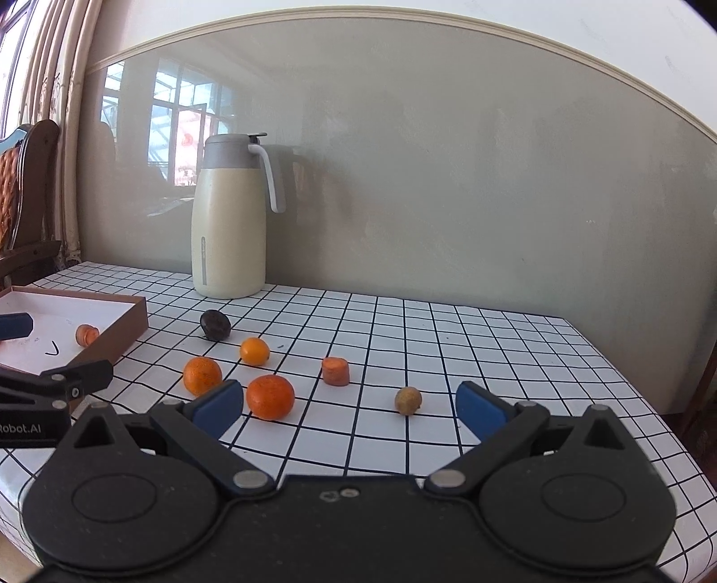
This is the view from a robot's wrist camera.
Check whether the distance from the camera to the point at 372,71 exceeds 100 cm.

Nope

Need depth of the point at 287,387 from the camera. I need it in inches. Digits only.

11.1

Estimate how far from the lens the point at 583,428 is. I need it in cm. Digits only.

6.8

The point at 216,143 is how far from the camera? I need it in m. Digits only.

0.458

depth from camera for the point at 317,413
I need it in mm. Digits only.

299

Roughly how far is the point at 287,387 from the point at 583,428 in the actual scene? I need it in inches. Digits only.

9.7

